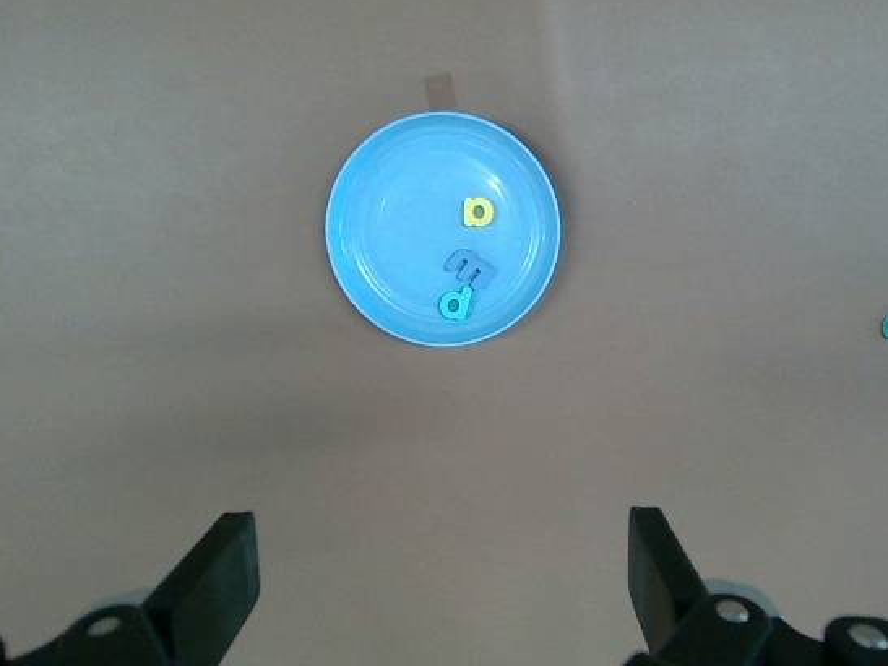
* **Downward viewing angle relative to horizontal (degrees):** 77
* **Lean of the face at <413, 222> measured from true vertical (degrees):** 88
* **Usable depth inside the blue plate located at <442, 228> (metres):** 0.02
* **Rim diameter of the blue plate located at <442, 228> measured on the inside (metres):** 0.19
